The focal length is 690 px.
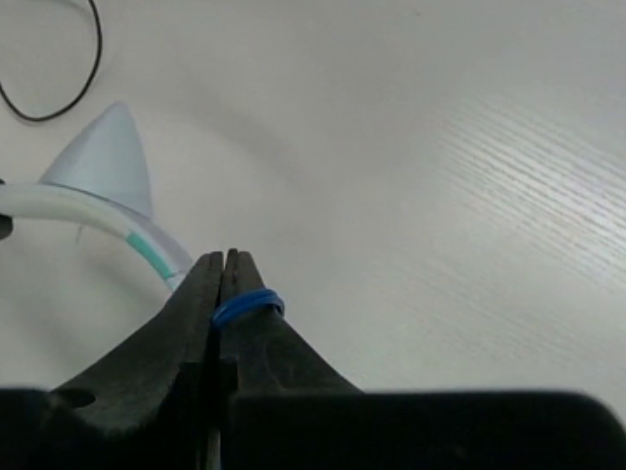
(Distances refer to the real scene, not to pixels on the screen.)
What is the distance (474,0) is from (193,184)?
19.3 cm

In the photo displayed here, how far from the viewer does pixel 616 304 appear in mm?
369

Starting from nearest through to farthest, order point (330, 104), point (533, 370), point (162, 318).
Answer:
point (162, 318), point (533, 370), point (330, 104)

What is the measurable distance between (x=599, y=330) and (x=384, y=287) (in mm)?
110

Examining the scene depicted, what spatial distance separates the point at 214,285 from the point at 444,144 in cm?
28.5

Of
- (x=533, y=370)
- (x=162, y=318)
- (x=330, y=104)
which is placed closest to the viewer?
(x=162, y=318)

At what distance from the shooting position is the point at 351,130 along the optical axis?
1.288ft

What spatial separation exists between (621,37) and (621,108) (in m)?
0.04

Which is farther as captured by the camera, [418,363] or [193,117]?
[193,117]

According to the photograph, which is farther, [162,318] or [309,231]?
[309,231]

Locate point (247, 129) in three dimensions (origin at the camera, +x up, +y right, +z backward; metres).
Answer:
(0.063, -0.039, -0.400)

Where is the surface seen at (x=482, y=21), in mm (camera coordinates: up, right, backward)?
(121, 96, -388)

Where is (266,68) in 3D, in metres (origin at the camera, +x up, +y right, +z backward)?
(0.099, -0.028, -0.401)

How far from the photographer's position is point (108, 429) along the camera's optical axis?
4.2 cm

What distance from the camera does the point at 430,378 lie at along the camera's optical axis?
377mm

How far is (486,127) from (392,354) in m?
0.13

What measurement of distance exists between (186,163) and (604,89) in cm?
23.7

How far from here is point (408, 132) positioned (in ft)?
1.27

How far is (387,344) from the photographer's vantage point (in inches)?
15.00

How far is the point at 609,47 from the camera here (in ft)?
1.24

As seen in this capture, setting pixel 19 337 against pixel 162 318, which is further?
pixel 19 337

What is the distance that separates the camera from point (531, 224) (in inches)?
14.83

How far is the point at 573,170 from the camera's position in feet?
1.24
